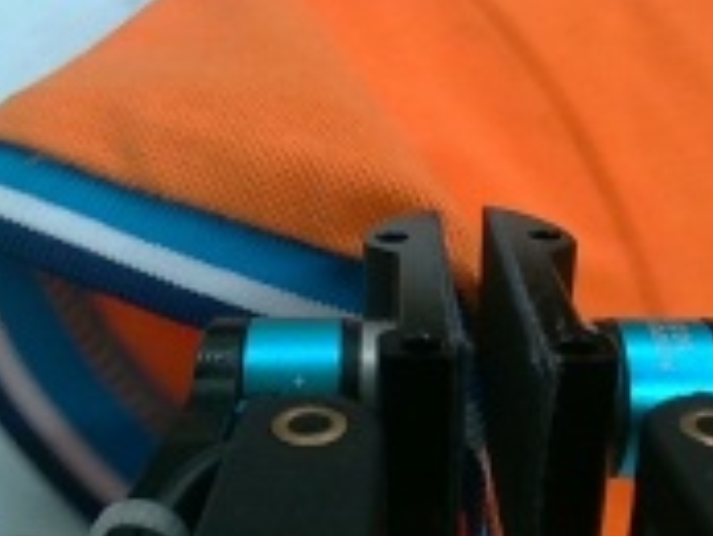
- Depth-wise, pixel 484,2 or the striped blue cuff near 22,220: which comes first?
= striped blue cuff near 22,220
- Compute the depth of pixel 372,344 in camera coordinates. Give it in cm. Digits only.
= 8.9
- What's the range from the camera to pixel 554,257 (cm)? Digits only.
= 10.3
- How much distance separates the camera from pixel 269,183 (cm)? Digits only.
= 12.6
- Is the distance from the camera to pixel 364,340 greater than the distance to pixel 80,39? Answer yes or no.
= no
